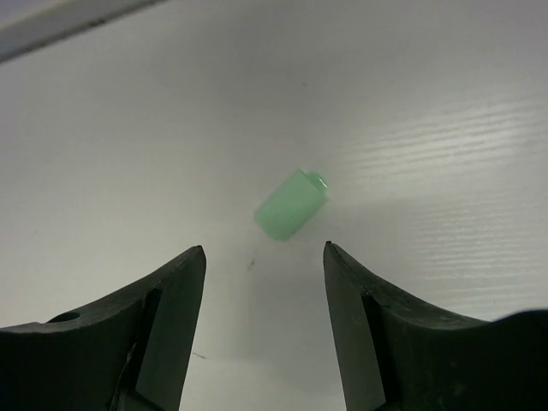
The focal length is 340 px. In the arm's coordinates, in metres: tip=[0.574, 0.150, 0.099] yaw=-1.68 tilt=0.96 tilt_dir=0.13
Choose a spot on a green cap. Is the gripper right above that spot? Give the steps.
Green cap: at (300, 197)
Spot straight below the gripper: (298, 243)
Error right in the picture ≈ 0.002 m
Error up in the picture ≈ 0.027 m
Picture right, in the arm's axes = (cos(yaw), sin(yaw)) = (cos(-1.68), sin(-1.68)) = (-0.109, -0.994)
Picture up, in the arm's axes = (-sin(yaw), cos(yaw)) = (0.994, -0.109)
Move = error right · picture right + error up · picture up = 0.002 · (-0.109, -0.994) + 0.027 · (0.994, -0.109) = (0.027, -0.005) m
Target = tip + move = (0.574, 0.150) + (0.027, -0.005) = (0.601, 0.145) m
Distance to move = √(0.027² + (-0.005)²) = 0.027 m
Lined up (within 0.02 m)? 0.027 ≥ 0.02, so no
